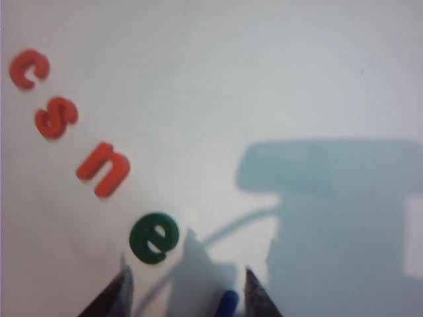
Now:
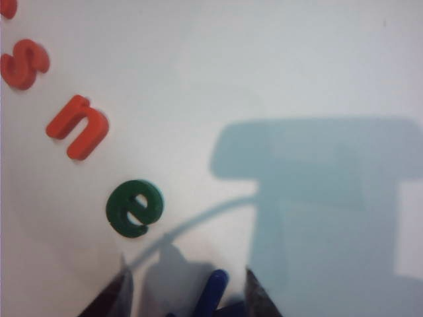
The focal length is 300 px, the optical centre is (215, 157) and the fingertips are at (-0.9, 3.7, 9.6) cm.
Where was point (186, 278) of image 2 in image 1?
[200, 300]
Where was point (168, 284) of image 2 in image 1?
[185, 305]
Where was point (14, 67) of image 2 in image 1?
[48, 120]
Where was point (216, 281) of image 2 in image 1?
[228, 301]
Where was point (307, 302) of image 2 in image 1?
out of view
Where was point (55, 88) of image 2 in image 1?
[83, 136]
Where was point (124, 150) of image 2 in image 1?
[144, 186]
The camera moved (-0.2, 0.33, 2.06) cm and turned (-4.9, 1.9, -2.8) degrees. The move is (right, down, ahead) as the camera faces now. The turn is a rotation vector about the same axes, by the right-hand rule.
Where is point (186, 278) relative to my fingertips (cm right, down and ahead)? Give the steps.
Match in image 1: (200, 300)
Lens distortion: small
Without the rotation = (200, 300) rotated by (4.9, -1.9, 2.8) degrees = (185, 269)
Parallax in y = 269 - 278 = -9 px, too small to triangulate
Estimated depth: about 12.5 cm
Right of the camera = (x - centre x) * depth / focal length = (186 - 215) * 12.5 / 300 = -1.2 cm
Down from the camera = (y - centre y) * depth / focal length = (278 - 157) * 12.5 / 300 = 5.0 cm
Offset = (right, down, depth) - fingertips = (-1.2, 5.0, 12.5) - (-0.9, 3.7, 9.6) = (-0.3, 1.3, 2.9) cm
Between the fingers? no
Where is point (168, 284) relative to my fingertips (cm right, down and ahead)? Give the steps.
Match in image 1: (185, 305)
Lens distortion: small
Without the rotation = (185, 305) rotated by (4.9, -1.9, 2.8) degrees = (170, 273)
Parallax in y = 273 - 284 = -11 px
Pixels from centre = 273 - 157 = 116 px
Depth = (focal length * move down - pixels from centre * move ahead) / parallax = (300 * 0.33 - 116 * 2.06) / (-11) = (99 - 238.96) / (-11) = -139.96 / (-11) = 12.7 cm
Right of the camera = (x - centre x) * depth / focal length = (168 - 215) * 12.7 / 300 = -2.0 cm
Down from the camera = (y - centre y) * depth / focal length = (284 - 157) * 12.7 / 300 = 5.4 cm
Offset = (right, down, depth) - fingertips = (-2.0, 5.4, 12.7) - (-0.9, 3.7, 9.6) = (-1.1, 1.7, 3.1) cm
Between the fingers? no
